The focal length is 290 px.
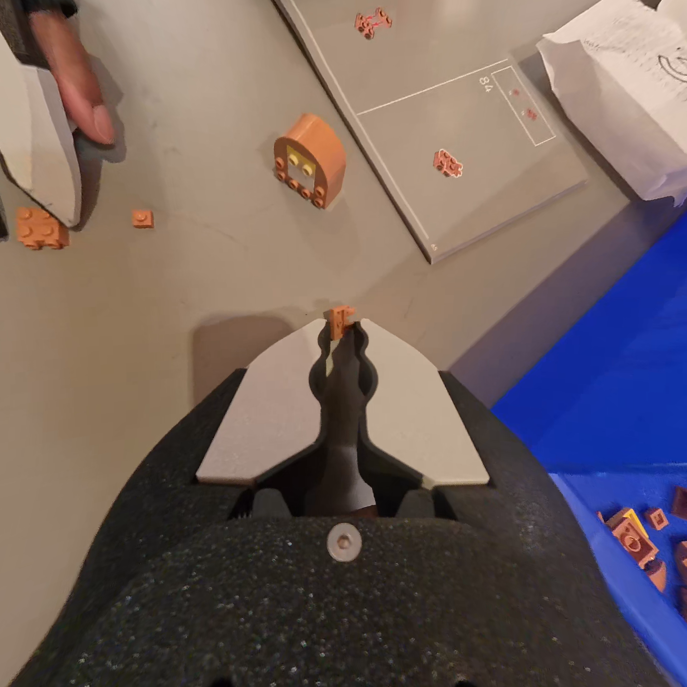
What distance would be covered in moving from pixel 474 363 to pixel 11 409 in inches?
8.46

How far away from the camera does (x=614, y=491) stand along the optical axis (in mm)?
155

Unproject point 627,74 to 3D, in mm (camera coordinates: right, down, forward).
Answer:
(161, -152, 163)

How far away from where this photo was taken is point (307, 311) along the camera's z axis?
147 millimetres

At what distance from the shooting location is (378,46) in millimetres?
171

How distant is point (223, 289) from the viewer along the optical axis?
0.143 m

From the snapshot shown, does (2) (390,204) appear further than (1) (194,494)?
Yes

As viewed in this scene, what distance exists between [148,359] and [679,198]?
1.006 ft

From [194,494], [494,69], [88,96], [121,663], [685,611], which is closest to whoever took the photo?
[121,663]

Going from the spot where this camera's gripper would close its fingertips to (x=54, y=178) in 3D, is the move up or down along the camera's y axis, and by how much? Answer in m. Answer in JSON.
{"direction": "up", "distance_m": 0.057}

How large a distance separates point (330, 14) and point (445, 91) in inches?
3.16

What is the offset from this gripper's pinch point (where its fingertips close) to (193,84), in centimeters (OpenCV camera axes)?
(-8.0, -13.0, 1.1)

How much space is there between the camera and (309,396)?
0.084 metres

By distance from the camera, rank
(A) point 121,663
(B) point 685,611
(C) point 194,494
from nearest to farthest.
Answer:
(A) point 121,663 < (C) point 194,494 < (B) point 685,611

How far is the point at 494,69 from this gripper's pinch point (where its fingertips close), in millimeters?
195

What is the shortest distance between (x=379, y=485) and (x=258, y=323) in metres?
0.098

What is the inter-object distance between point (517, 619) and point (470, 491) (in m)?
0.022

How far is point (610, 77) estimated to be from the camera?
16.2 centimetres

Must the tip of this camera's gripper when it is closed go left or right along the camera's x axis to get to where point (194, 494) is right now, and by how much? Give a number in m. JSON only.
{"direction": "left", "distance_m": 0.031}

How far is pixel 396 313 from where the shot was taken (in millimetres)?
154

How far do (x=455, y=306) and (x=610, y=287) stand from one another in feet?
0.339

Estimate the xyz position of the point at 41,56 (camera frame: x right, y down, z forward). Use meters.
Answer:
(-0.105, -0.099, 0.100)

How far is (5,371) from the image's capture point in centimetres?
12.3

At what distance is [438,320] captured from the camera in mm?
157

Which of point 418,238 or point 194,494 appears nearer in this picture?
point 194,494

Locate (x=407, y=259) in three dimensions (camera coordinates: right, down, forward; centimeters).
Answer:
(3.5, -4.7, 16.0)

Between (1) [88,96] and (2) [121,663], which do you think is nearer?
(2) [121,663]
